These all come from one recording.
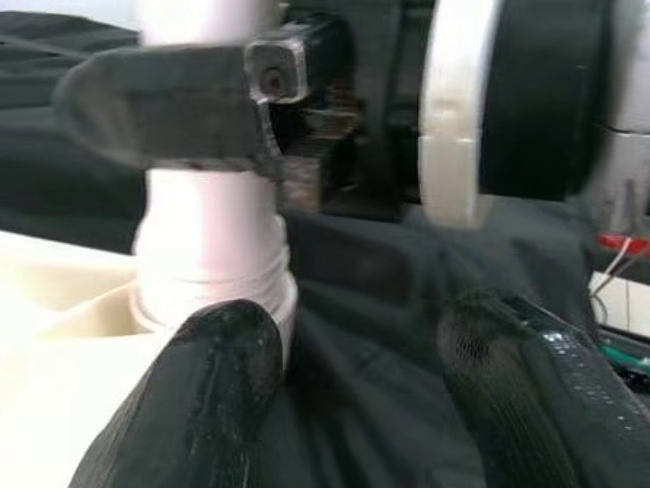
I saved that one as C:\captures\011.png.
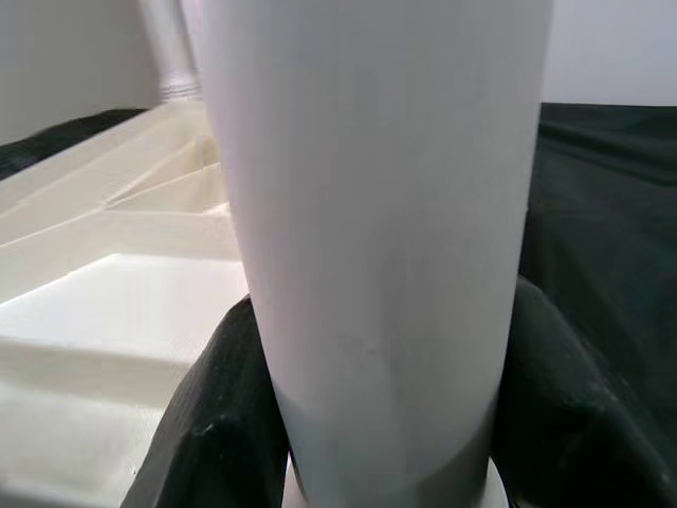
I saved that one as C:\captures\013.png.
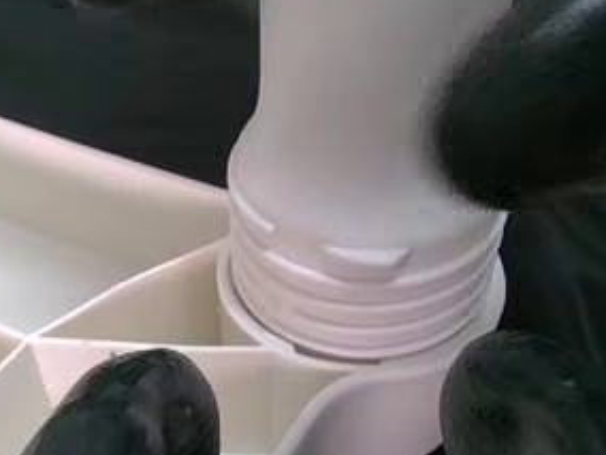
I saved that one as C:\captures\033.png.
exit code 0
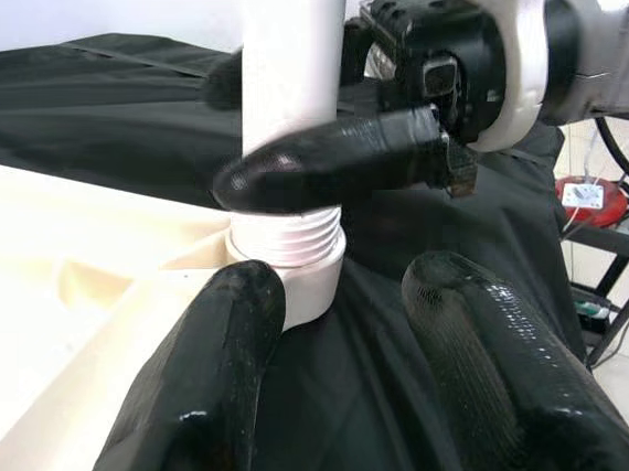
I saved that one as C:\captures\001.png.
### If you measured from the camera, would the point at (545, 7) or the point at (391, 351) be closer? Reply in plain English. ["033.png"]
the point at (545, 7)

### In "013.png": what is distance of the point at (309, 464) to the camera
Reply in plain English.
Estimated at 6.6 cm.

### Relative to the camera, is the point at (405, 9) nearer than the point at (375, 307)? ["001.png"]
Yes

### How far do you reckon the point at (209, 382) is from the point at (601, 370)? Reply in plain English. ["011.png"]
4.5 cm

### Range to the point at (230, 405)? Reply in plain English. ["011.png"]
The point at (230, 405) sits about 6.9 cm away.

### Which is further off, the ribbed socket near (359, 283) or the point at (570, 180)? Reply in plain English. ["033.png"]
The ribbed socket near (359, 283), I'd say.

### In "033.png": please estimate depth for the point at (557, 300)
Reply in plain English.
Estimated at 21.5 cm.

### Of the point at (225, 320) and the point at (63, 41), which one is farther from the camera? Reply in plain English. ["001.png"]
It would be the point at (63, 41).

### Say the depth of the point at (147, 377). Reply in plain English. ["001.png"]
Its depth is about 6.2 cm.

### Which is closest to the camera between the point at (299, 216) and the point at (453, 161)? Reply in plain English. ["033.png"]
The point at (453, 161) sits closer.

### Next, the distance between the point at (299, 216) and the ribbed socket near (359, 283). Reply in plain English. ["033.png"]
Somewhere around 1.6 cm.

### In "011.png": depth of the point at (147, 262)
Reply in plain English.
16.9 cm.

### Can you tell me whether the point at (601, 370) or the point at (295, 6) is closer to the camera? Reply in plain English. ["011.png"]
The point at (601, 370) is nearer.

